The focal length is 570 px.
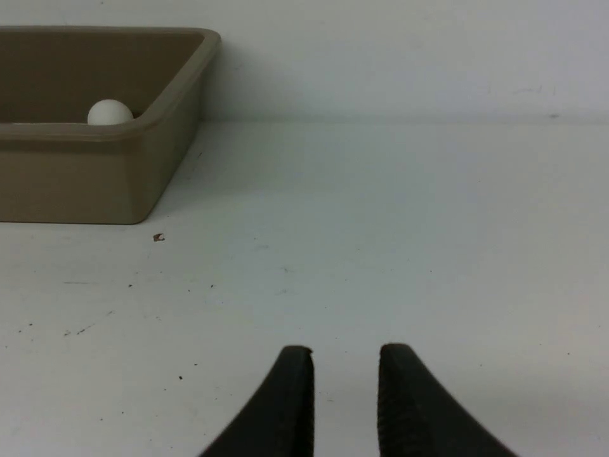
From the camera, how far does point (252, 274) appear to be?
0.40 meters

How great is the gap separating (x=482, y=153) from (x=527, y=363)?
0.26 m

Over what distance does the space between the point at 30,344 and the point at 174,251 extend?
0.368 feet

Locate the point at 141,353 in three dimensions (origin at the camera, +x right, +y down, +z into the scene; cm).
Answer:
(-9.5, 7.3, 33.9)

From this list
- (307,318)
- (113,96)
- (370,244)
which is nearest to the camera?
(307,318)

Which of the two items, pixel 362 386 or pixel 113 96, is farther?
pixel 113 96

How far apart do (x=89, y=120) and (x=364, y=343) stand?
35.3cm

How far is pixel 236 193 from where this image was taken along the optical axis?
48.4cm

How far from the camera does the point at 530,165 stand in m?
0.51

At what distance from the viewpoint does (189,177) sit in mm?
509

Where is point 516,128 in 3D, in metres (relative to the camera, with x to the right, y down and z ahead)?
(0.213, -0.101, 0.575)

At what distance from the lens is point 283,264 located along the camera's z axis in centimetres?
40.3

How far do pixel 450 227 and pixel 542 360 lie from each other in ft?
0.45

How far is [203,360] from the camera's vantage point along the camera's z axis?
333 millimetres

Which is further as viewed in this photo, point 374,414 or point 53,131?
point 53,131

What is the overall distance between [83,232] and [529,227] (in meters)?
0.34

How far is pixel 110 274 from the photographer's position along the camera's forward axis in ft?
1.31

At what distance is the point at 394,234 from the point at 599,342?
0.16 metres

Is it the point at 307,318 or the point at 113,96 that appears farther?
the point at 113,96

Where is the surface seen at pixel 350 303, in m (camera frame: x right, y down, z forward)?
(0.030, 0.048, 0.368)

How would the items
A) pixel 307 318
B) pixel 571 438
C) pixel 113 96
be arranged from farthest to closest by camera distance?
pixel 113 96
pixel 307 318
pixel 571 438

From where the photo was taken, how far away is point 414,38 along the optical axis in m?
0.55

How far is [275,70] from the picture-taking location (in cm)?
57.4
